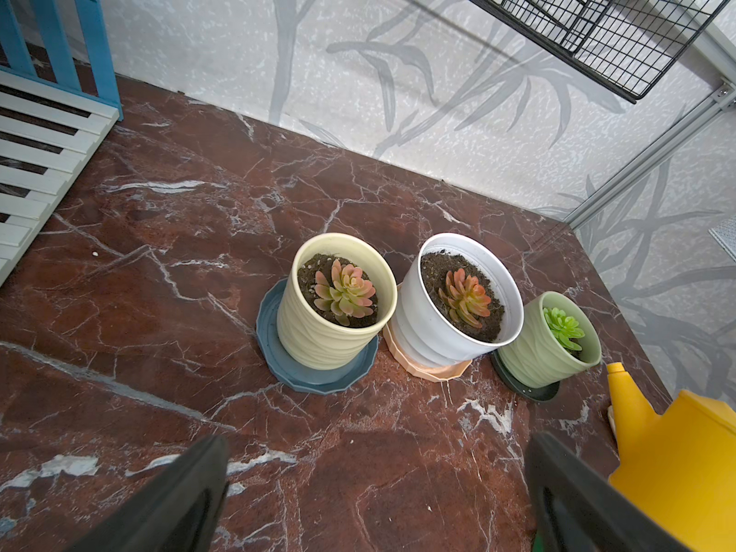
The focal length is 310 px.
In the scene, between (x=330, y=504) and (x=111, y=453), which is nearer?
(x=111, y=453)

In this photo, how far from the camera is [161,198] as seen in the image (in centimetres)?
36.8

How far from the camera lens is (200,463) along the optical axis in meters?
0.085

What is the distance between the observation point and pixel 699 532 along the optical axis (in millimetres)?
250

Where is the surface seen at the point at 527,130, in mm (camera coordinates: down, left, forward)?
(-286, -337, 642)

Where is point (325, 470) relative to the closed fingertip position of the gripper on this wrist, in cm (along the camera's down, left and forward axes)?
(11.8, 4.1, 19.2)

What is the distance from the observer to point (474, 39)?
50.0 centimetres

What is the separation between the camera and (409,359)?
1.191 ft

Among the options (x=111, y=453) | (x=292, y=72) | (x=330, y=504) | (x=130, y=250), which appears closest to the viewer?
(x=111, y=453)

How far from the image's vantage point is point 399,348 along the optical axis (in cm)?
36.6

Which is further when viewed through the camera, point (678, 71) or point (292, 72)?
point (678, 71)

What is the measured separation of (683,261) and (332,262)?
789mm

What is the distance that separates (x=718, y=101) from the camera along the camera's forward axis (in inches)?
23.76

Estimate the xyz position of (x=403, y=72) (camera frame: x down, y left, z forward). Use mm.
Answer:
(-323, -61, 522)

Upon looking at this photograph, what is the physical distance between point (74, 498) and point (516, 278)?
24.61 inches

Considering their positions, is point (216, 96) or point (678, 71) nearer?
point (216, 96)

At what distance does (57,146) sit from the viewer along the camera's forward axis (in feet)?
1.087

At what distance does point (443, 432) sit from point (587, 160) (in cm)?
70.8

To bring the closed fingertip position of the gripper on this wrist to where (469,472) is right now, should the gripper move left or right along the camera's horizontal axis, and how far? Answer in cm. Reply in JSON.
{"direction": "right", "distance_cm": 11.2}

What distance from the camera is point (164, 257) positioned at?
0.333 metres

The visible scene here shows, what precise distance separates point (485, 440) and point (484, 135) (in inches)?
21.11

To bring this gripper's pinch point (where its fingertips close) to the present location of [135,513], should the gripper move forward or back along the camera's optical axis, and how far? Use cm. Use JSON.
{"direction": "back", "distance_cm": 3.0}

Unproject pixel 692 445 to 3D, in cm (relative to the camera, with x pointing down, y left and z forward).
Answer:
(13.8, -28.2, 26.3)

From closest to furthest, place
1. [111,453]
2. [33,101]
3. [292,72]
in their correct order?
1. [111,453]
2. [33,101]
3. [292,72]

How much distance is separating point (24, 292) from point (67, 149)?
157 mm

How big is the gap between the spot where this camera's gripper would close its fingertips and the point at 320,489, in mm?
229

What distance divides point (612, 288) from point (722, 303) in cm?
19.5
